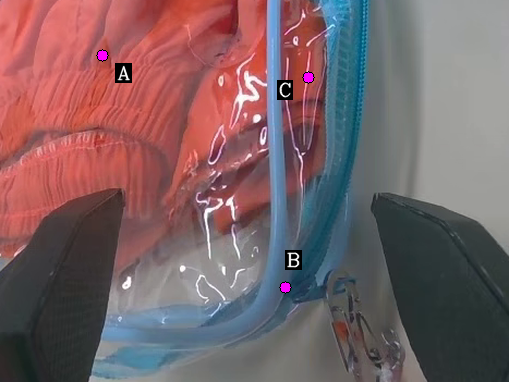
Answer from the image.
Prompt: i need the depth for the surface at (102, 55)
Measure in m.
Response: Approximately 0.132 m.

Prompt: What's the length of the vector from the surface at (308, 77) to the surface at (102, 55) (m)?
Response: roughly 0.068 m

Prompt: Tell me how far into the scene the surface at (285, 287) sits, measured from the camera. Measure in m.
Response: Maybe 0.101 m.

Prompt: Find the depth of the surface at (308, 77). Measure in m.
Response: I'd say 0.108 m.

